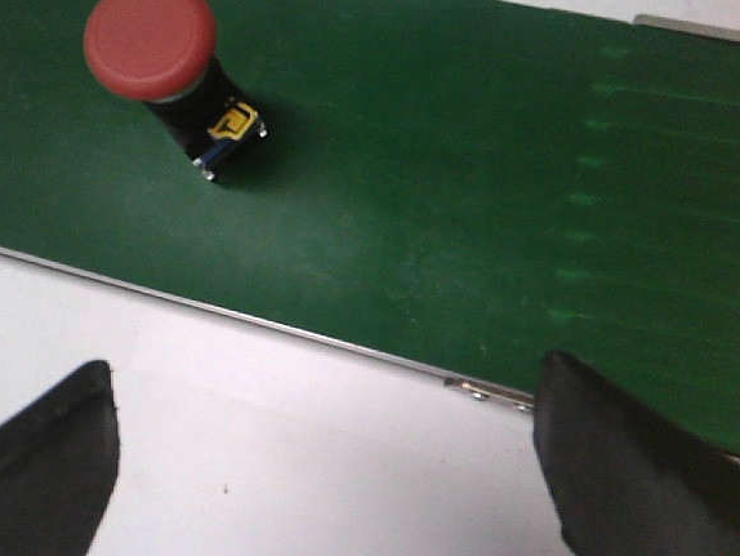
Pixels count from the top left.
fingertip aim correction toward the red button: Left: 0.05 meters, up: 0.06 meters
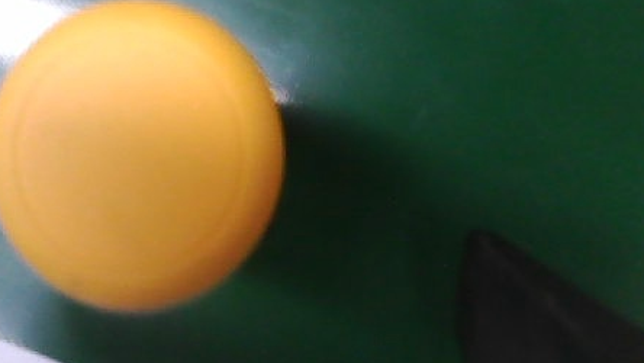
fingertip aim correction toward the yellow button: Left: 0.01 meters, up: 0.03 meters
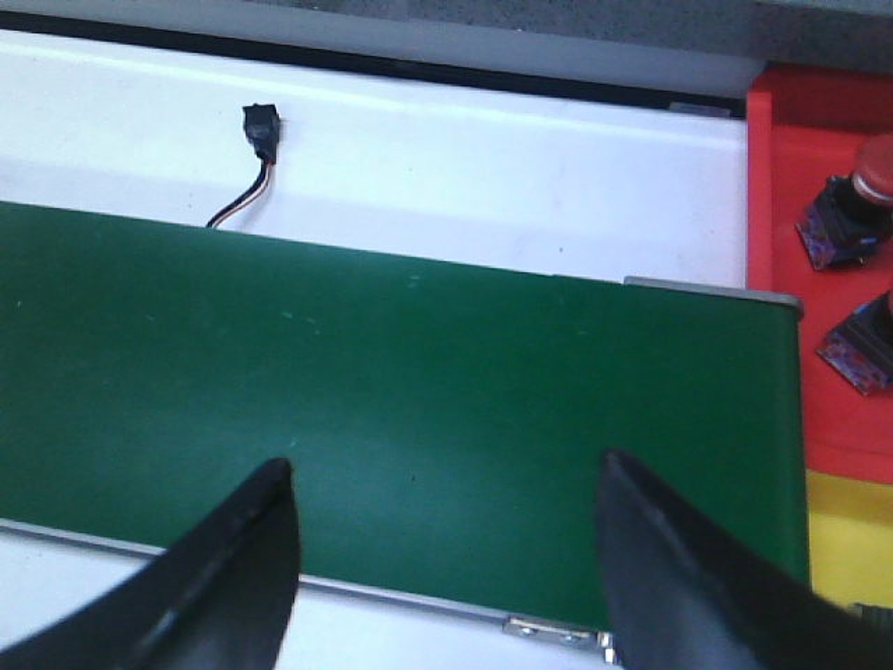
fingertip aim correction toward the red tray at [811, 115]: Right: 0.22 meters, up: 0.04 meters
